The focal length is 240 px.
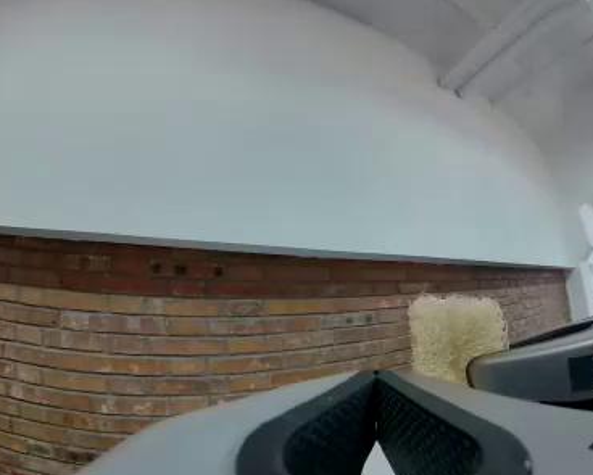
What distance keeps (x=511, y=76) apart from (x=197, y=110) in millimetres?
2651

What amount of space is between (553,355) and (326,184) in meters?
0.827

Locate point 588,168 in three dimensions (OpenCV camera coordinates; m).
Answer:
(3.189, -0.925, 1.434)

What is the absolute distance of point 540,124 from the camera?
73.34 inches

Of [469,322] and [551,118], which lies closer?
[469,322]

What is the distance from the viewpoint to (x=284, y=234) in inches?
29.54

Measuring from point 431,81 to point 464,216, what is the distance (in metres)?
1.098

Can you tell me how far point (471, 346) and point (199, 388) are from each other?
0.791 meters

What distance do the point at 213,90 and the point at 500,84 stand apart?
2533mm

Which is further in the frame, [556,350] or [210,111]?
[210,111]

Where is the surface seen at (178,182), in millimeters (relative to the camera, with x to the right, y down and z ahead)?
(-344, -157, 708)

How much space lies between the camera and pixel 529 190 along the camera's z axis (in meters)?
1.503

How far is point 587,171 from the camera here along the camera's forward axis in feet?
4.758

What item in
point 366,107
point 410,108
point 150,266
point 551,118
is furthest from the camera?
point 551,118

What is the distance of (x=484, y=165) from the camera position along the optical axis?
1.301m

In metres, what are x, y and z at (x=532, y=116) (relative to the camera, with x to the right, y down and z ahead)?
(2.598, -1.538, 1.813)

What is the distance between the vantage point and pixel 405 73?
131.8 cm

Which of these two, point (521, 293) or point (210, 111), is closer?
point (210, 111)

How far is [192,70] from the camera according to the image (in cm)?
84.3

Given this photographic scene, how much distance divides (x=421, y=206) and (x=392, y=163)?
0.236m

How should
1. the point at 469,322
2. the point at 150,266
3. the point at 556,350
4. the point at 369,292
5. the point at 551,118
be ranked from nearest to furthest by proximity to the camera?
the point at 556,350 → the point at 469,322 → the point at 150,266 → the point at 369,292 → the point at 551,118

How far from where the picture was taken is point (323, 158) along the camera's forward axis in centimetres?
88.8

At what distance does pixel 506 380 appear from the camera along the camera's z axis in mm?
85
